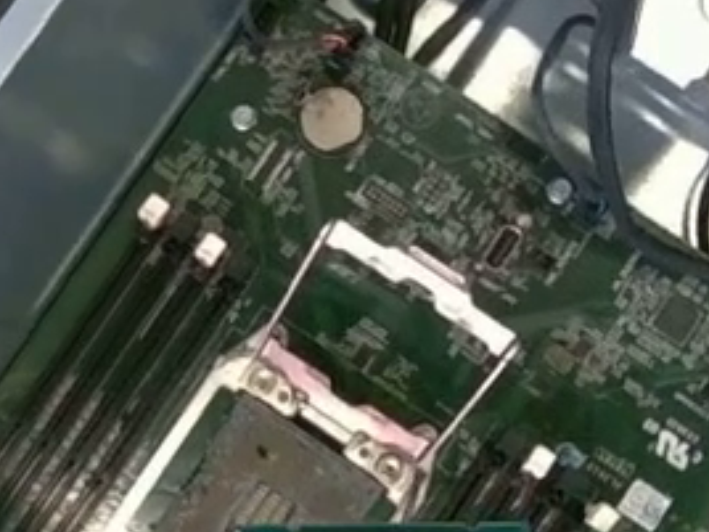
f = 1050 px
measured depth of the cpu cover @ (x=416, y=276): 278 mm
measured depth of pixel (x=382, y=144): 328 mm
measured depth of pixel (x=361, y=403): 320 mm
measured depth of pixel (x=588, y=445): 323 mm
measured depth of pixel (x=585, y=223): 327 mm
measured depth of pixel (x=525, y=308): 325 mm
